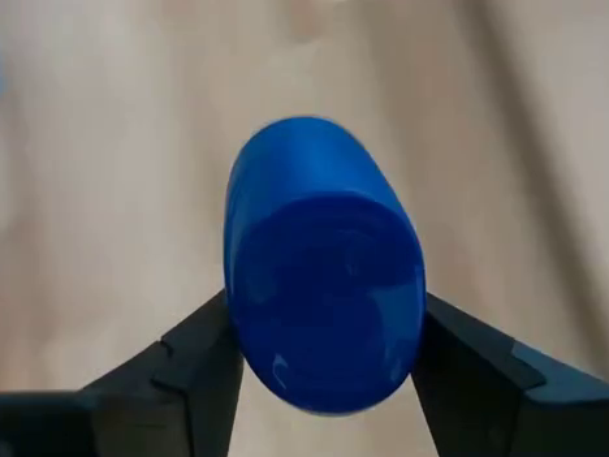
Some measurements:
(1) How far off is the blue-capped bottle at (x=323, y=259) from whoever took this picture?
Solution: In this image, the depth of the blue-capped bottle at (x=323, y=259) is roughly 75 mm.
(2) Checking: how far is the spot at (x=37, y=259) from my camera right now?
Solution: In camera coordinates, the spot at (x=37, y=259) has a depth of 265 mm.
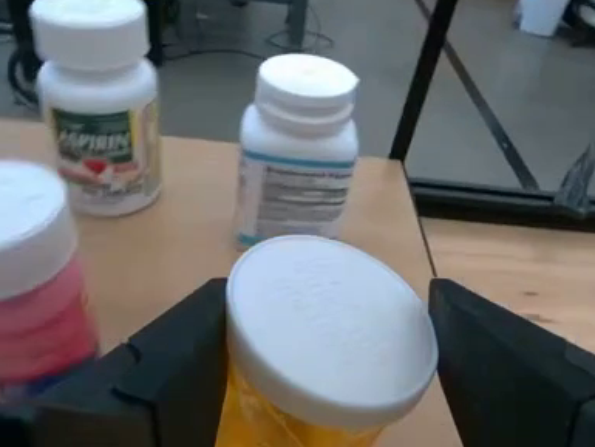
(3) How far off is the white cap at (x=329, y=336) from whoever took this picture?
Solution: In this image, the depth of the white cap at (x=329, y=336) is roughly 94 mm.
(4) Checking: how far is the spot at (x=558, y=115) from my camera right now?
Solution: In camera coordinates, the spot at (x=558, y=115) has a depth of 2563 mm.
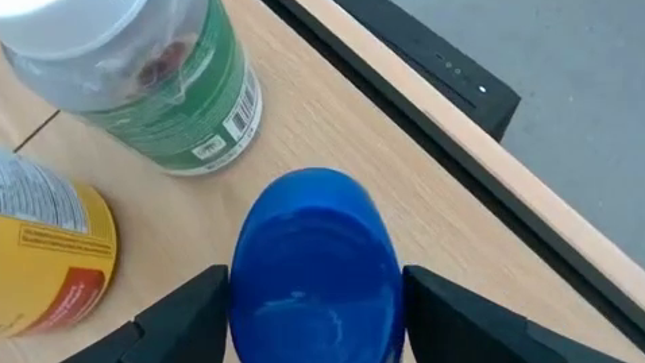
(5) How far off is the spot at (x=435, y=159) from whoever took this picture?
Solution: In this image, the depth of the spot at (x=435, y=159) is roughly 196 mm.
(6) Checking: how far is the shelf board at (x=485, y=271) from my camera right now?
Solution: In camera coordinates, the shelf board at (x=485, y=271) has a depth of 182 mm.
